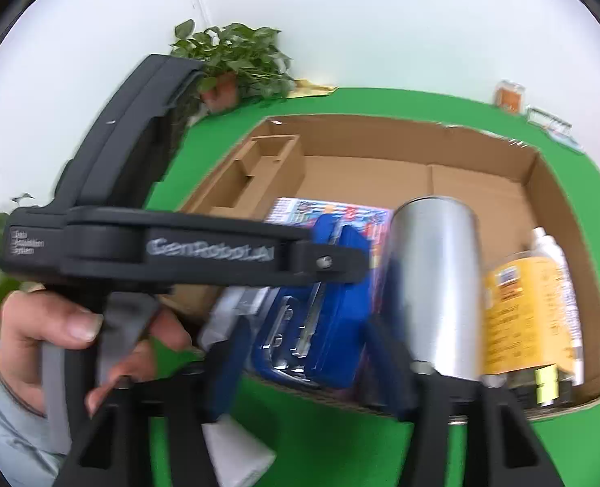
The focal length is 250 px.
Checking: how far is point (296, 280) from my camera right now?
0.092 m
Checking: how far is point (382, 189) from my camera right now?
0.327 m
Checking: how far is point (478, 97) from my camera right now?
0.558 m
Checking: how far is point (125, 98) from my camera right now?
0.073 m
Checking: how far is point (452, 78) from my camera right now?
0.558 m
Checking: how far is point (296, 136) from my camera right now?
0.335 m
